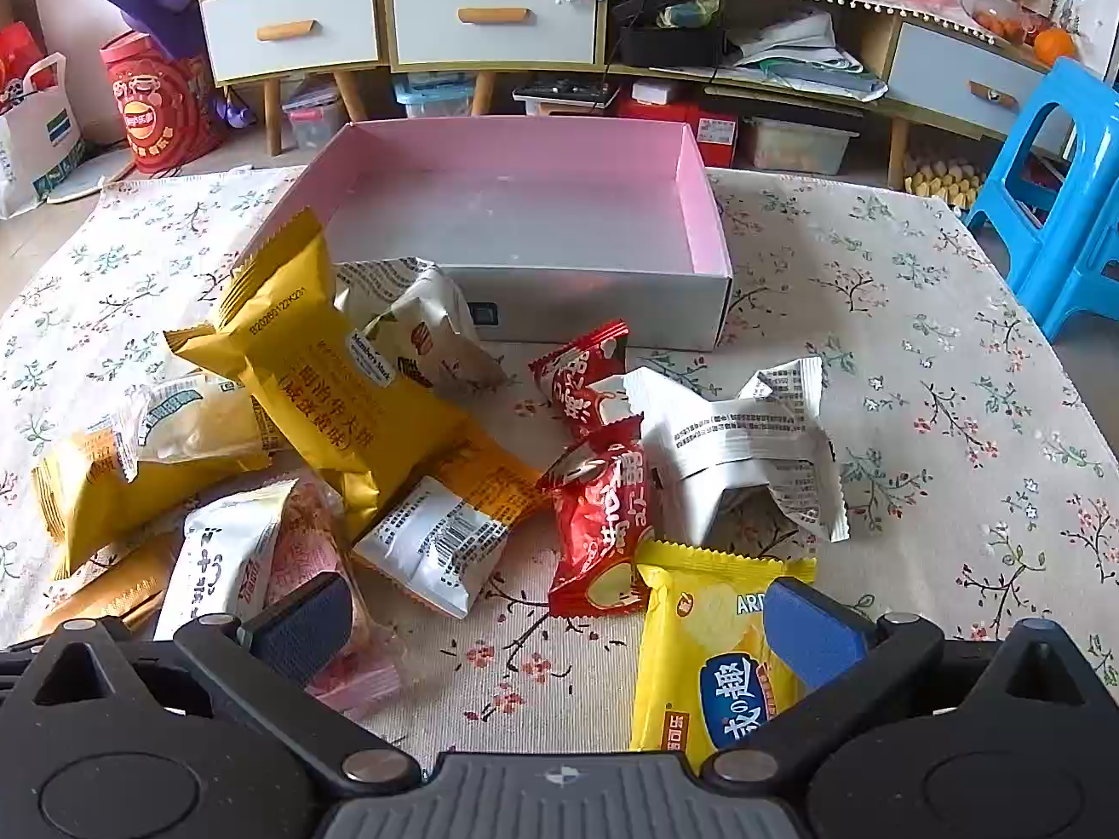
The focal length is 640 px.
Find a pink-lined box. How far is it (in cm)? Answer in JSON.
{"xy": [564, 225], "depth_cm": 39.2}
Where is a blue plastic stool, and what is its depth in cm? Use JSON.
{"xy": [1061, 259], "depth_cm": 77.1}
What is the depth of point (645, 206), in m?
0.41
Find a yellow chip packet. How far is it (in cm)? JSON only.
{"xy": [356, 421], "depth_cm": 21.3}
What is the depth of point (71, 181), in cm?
118.7
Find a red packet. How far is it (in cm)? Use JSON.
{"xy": [597, 486], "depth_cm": 22.0}
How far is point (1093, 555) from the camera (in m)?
0.23
